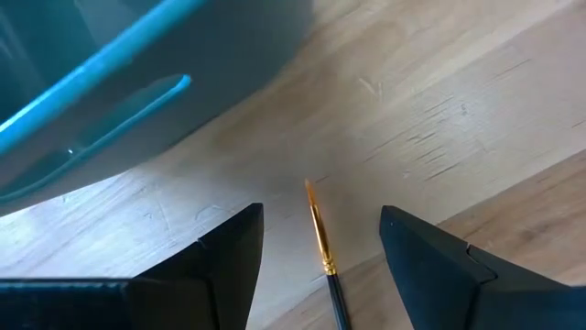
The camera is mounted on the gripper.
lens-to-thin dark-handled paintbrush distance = 0.11 m.
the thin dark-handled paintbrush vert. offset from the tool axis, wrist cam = 0.03 m down.
